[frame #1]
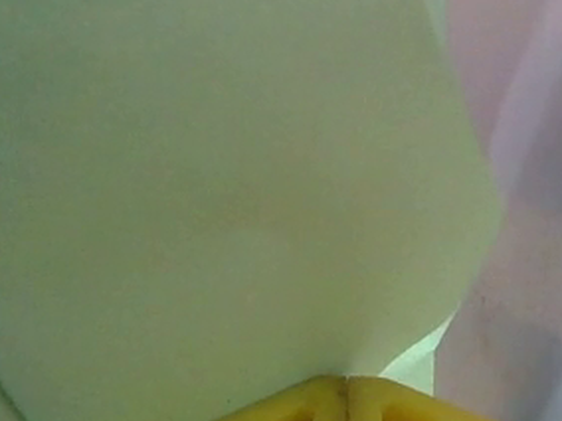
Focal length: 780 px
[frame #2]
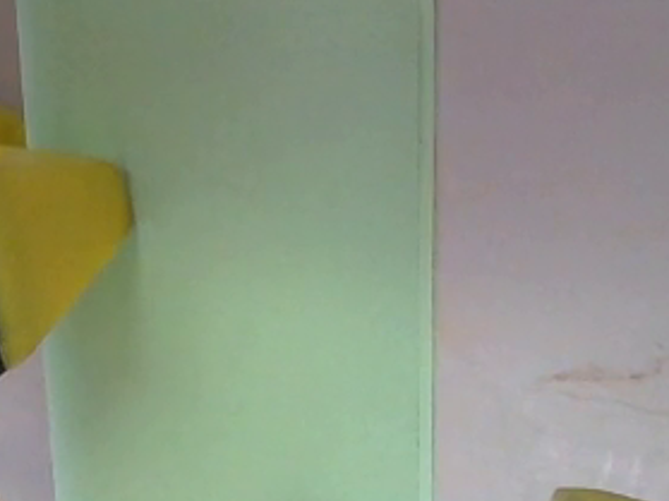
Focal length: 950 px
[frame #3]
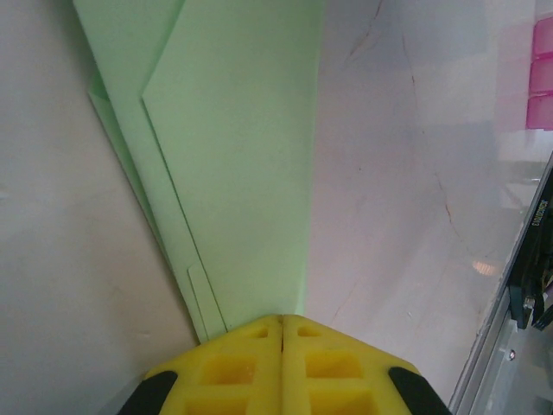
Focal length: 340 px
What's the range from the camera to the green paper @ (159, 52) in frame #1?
6.4cm.
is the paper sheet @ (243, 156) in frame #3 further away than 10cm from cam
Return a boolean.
False
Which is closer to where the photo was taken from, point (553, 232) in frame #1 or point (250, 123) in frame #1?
Point (250, 123) in frame #1.
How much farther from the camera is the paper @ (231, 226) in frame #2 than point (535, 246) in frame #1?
5.3cm.
